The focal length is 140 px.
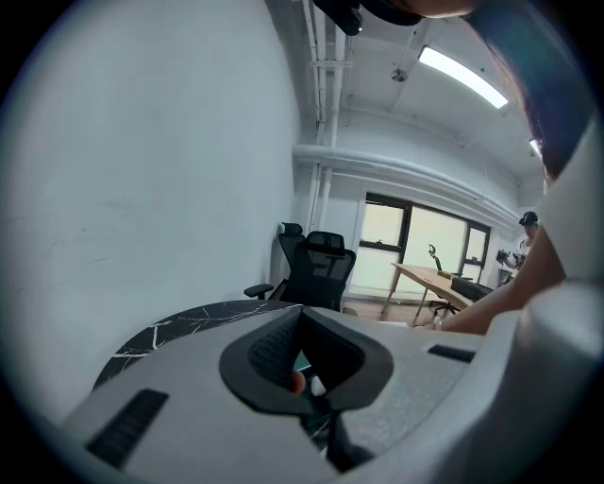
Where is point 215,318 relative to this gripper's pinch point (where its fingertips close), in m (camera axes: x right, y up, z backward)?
(-0.311, -0.222, -0.312)

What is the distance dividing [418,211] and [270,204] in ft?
9.022

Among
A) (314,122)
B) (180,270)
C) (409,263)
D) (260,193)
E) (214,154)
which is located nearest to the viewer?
(180,270)

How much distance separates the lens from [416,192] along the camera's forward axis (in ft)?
7.021

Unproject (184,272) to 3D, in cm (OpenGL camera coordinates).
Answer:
(-51.5, -14.3, -51.5)

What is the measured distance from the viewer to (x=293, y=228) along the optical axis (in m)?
1.868

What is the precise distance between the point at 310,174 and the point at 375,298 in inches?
99.34

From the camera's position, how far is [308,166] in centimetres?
226.8

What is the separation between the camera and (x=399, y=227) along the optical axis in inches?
94.33

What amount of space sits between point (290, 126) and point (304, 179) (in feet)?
3.120

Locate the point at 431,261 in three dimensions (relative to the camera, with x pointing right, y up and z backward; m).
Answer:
(2.743, -0.447, -2.363)

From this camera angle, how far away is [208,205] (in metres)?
0.608

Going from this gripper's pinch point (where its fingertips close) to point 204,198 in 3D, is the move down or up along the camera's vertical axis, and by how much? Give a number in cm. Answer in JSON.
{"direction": "up", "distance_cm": 24.9}

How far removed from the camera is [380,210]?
238.0 cm

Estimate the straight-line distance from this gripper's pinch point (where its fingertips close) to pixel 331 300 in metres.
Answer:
1.121

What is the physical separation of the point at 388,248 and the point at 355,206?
1.055 m

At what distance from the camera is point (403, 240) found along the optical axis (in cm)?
236.9

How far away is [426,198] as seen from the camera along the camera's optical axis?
2.136 meters

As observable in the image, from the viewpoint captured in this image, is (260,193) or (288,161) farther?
(288,161)

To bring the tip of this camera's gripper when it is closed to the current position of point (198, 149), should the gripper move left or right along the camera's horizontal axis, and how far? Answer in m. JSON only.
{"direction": "left", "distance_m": 0.437}

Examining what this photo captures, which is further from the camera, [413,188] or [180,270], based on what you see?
[413,188]

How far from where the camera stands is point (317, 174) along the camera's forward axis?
6.691 ft

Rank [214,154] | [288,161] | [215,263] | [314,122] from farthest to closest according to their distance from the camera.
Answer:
[314,122] → [288,161] → [215,263] → [214,154]

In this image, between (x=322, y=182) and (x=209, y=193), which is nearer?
(x=209, y=193)

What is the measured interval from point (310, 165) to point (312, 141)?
1.341ft

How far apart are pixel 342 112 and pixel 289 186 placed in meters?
1.613

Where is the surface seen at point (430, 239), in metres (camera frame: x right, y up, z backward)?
(2.648, 0.012, -2.323)
